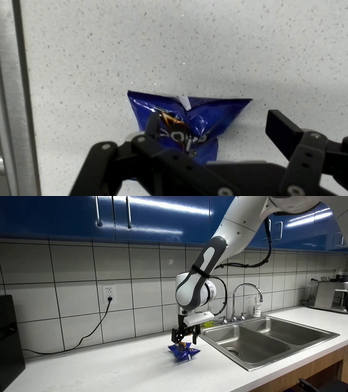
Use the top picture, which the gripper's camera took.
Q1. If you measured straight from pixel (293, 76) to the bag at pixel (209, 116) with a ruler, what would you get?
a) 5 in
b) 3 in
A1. a

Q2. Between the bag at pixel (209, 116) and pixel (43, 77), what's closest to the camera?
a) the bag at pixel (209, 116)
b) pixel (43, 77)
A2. a

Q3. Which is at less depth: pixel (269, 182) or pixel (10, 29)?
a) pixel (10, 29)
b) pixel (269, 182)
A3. b

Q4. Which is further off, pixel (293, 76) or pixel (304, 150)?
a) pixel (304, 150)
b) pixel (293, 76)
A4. b

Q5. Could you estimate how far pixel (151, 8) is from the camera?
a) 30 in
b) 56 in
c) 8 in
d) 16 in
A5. c

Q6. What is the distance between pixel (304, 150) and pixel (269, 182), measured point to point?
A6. 1 in

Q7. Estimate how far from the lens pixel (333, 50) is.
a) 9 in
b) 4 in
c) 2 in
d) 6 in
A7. a

